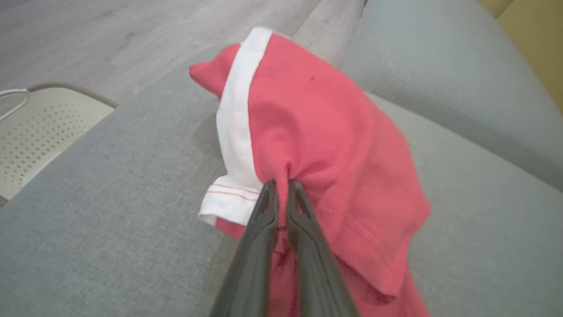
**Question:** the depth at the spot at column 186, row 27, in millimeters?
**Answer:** 855 millimeters, roughly.

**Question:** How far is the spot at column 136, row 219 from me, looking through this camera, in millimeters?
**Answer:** Roughly 139 millimeters from the viewpoint.

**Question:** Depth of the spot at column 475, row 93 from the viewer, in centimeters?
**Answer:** It's roughly 40.5 centimeters from the lens.

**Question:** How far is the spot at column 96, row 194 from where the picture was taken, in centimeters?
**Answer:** I'd estimate 14.5 centimeters.

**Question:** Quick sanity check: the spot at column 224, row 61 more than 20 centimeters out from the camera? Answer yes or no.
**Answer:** no

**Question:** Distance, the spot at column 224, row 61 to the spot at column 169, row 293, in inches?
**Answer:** 5.8 inches

